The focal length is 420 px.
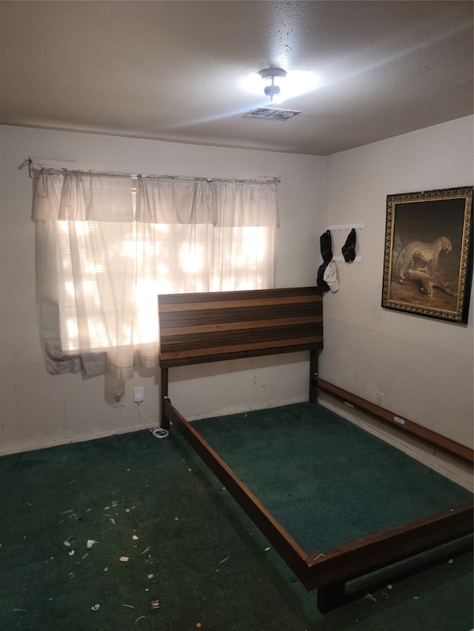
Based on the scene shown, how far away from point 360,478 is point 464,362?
3.76 feet

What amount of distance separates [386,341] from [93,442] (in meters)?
2.72

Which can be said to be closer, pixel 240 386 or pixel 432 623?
pixel 432 623

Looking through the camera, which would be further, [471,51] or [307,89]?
[307,89]

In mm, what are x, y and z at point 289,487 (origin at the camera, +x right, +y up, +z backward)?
(383, -1248, -3061)

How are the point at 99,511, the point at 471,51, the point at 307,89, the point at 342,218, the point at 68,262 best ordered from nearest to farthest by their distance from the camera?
the point at 471,51
the point at 307,89
the point at 99,511
the point at 68,262
the point at 342,218

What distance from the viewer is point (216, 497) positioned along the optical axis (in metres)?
2.92

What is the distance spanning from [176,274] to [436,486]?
8.81ft

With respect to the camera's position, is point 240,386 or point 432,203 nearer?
point 432,203

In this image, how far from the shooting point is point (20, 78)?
2.20 metres

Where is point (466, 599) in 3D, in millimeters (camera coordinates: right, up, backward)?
(1158, -1432, -2131)

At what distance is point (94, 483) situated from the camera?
309 cm

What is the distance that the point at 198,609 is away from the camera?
80.4 inches

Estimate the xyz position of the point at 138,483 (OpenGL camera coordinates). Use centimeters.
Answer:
(-72, -123, -309)

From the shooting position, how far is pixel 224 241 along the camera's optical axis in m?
3.98

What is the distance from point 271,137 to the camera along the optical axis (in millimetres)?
3545

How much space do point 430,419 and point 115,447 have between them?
2.61m

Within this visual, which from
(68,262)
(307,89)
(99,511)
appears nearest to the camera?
(307,89)

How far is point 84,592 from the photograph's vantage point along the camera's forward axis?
213 cm

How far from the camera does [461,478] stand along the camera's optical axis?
3.13m

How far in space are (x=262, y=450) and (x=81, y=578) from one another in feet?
5.69

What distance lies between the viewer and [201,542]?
249cm

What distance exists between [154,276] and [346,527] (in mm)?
2454
